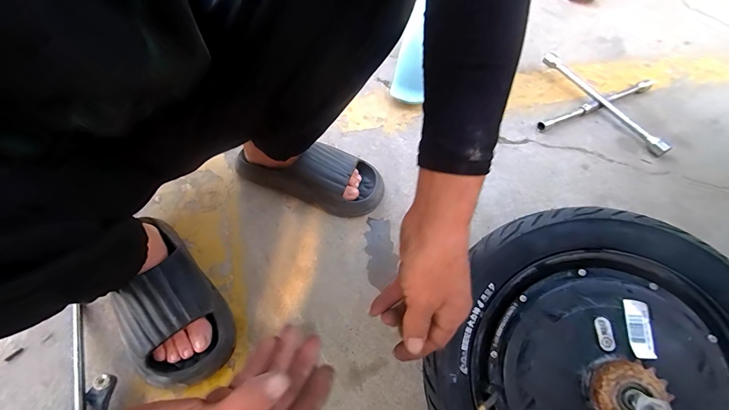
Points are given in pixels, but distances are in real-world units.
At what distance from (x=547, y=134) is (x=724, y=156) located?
1.212 ft

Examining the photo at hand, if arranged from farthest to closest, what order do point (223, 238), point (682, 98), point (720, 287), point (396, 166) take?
point (682, 98) > point (396, 166) > point (223, 238) > point (720, 287)

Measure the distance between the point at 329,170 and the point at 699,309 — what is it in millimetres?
497

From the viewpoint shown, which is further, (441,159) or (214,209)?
(214,209)

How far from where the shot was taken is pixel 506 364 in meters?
0.359

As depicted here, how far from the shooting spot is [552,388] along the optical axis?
338mm

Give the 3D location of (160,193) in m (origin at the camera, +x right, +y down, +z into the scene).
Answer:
(-0.376, -0.021, 0.626)

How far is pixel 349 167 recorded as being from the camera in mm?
607

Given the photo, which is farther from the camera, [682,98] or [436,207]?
[682,98]

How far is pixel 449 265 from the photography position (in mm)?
270

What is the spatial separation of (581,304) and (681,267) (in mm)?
107

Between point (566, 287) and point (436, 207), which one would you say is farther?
point (566, 287)

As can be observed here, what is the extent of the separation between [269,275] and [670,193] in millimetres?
765

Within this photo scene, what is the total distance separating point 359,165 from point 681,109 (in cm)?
79.4

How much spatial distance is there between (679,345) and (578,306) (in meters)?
0.094

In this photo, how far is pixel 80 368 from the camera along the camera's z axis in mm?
435

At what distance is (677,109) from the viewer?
805 mm

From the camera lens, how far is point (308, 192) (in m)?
0.594

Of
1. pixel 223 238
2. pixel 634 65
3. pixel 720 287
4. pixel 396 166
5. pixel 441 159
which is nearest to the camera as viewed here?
pixel 441 159

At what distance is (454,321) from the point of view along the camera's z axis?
0.298 m

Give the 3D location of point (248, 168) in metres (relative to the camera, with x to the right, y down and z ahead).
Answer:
(-0.218, -0.070, 0.641)

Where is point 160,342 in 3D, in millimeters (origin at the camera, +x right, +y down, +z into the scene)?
(-261, 176, 435)

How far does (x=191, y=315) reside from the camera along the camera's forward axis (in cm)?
44.5
